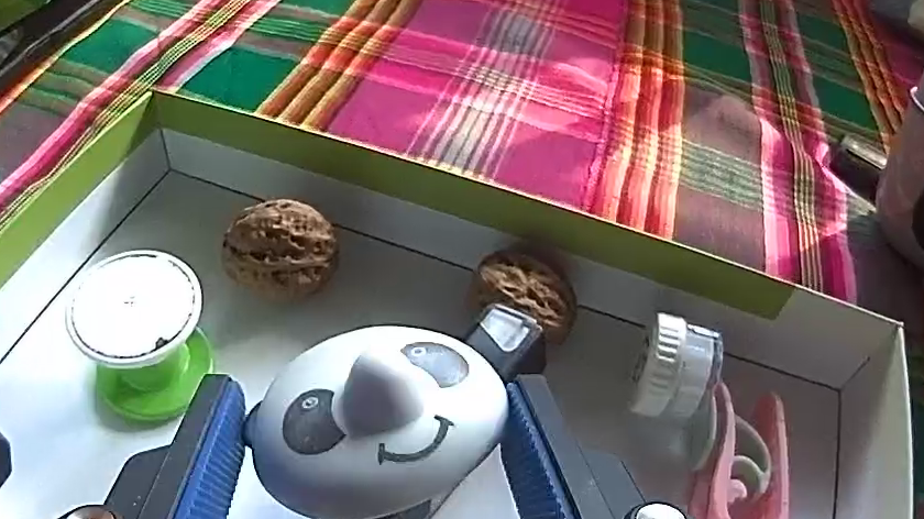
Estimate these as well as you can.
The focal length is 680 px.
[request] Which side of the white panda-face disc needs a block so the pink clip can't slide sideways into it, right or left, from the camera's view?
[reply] right
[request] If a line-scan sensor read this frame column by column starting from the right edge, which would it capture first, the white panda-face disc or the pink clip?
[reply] the pink clip
